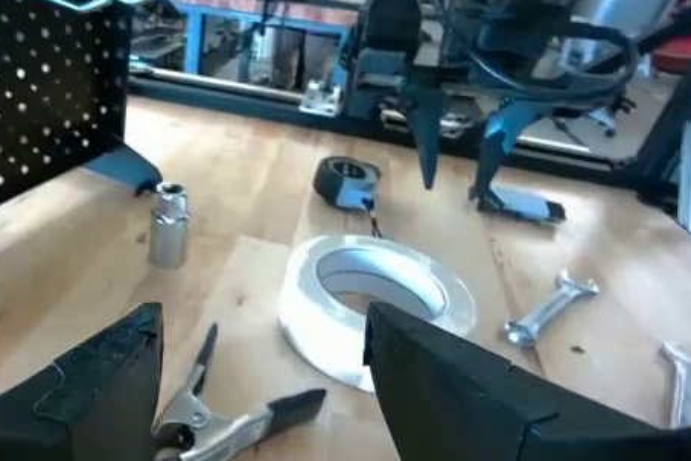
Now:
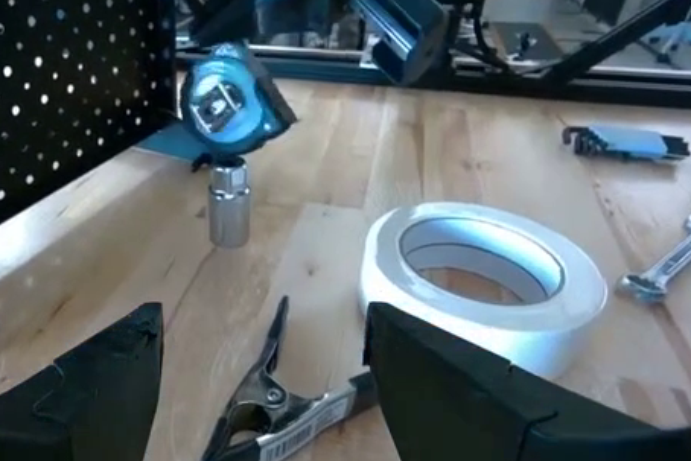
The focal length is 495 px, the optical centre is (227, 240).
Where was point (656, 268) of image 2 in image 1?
[531, 317]
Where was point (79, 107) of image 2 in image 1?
[29, 126]
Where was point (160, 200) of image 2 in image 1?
[101, 222]
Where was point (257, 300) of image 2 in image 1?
[189, 326]
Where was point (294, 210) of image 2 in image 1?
[229, 242]
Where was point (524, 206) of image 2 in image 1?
[431, 253]
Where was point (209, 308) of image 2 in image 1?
hidden
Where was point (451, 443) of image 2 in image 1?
on the gripper
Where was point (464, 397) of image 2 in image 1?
on the gripper
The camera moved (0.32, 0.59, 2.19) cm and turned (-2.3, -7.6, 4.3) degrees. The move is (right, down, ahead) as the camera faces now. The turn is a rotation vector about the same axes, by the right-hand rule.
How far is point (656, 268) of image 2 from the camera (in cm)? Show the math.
In image 1: (531, 317)
Lens distortion: too large to triangulate
Depth by eye ≈ 29.3 cm
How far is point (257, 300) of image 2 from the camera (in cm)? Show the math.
In image 1: (189, 326)
Lens distortion: small
Corrected for the turn = (189, 326) rotated by (2.3, 7.6, -4.3) degrees = (261, 306)
Parallax in y = 306 - 300 = 6 px, too small to triangulate
Depth by eye ≈ 28.7 cm
